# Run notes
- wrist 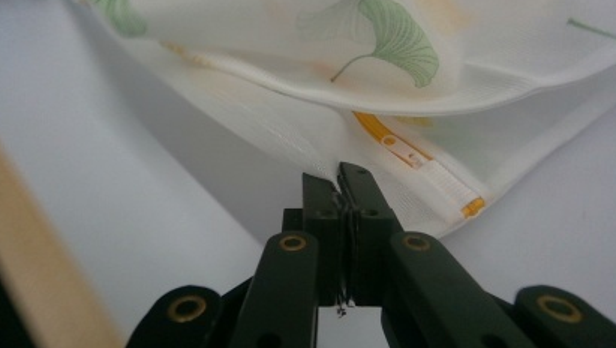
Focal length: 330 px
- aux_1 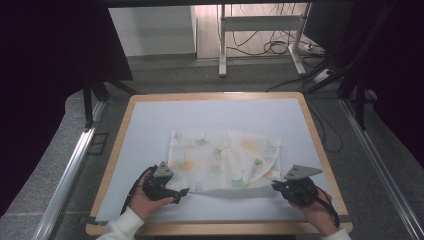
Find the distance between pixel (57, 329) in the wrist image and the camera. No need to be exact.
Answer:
14 cm
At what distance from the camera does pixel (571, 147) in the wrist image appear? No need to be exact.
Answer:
17 cm
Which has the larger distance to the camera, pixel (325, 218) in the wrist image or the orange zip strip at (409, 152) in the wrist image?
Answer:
the orange zip strip at (409, 152) in the wrist image
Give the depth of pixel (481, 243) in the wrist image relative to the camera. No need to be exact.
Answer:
15 cm
